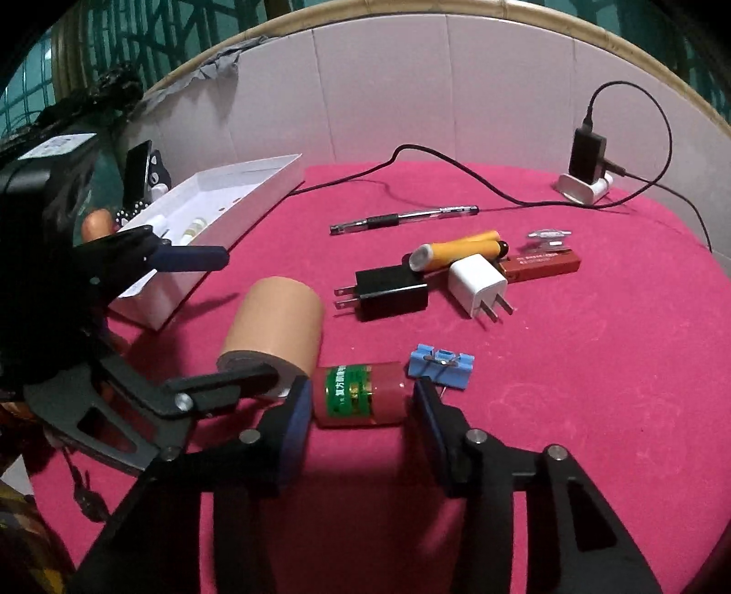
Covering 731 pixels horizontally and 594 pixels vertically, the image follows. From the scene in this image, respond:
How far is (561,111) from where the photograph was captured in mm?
262

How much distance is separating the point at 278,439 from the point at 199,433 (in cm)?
9.6

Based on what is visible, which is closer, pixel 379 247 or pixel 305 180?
pixel 379 247

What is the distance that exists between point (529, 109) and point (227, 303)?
46.4 centimetres

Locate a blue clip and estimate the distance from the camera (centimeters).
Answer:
[441, 365], 13.3 centimeters

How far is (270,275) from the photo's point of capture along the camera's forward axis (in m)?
0.23

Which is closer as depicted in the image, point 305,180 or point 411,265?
point 411,265

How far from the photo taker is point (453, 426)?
0.09 meters

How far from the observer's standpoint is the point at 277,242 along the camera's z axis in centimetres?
26.7

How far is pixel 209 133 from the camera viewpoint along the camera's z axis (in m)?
0.41

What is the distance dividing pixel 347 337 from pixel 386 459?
0.08m

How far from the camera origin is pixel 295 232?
10.82 inches

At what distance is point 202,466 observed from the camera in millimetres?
63

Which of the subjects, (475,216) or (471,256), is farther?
(475,216)

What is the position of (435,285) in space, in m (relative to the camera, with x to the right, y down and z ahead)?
(0.051, -0.016, 0.193)

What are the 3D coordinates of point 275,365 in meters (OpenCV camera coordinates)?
(-0.039, 0.025, 0.119)

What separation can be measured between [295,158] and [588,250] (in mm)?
363

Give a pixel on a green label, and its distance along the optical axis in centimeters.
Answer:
(360, 397), 11.7 centimeters

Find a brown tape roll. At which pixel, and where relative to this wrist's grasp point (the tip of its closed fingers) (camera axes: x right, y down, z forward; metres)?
(273,329), offset (-0.041, -0.027, -0.008)

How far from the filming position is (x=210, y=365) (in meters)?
0.17

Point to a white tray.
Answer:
[238, 201]
